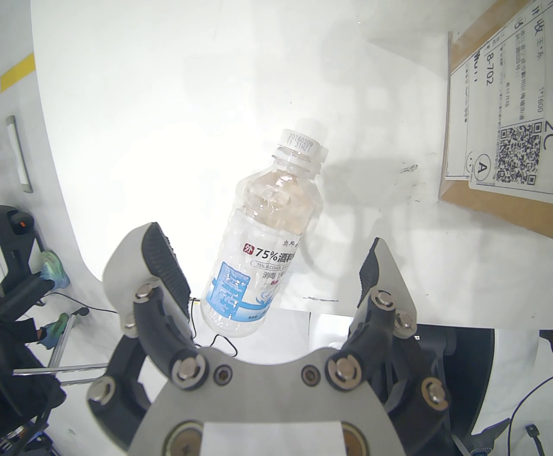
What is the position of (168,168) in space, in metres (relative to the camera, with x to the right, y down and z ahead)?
(-0.109, -0.067, 0.222)

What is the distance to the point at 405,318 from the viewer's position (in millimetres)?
80

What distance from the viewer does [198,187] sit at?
0.219 metres

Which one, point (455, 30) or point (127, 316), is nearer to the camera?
point (127, 316)

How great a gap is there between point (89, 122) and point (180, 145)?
5.25 inches

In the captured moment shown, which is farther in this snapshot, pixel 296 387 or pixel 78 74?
pixel 78 74

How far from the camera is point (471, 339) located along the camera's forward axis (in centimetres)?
46.4

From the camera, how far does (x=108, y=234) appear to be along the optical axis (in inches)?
10.90

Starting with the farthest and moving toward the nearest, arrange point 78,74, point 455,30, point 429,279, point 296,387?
1. point 78,74
2. point 429,279
3. point 455,30
4. point 296,387

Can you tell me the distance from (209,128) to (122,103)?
11.1 centimetres

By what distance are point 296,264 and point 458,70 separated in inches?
7.72

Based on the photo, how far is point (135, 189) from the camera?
0.242 m

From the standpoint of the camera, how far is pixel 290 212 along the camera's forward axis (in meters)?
0.149

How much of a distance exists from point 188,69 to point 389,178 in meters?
0.206

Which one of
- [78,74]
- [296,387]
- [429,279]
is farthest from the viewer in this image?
[78,74]

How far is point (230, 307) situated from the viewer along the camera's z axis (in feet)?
0.542

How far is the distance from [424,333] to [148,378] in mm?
1706

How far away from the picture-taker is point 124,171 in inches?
9.42

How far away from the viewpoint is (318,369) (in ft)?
0.205

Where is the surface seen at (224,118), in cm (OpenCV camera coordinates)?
(-4.1, -10.4, 19.0)

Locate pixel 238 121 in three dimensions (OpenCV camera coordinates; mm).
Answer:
(-28, -99, 188)

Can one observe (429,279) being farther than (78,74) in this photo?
No

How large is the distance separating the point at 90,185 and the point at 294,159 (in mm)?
279
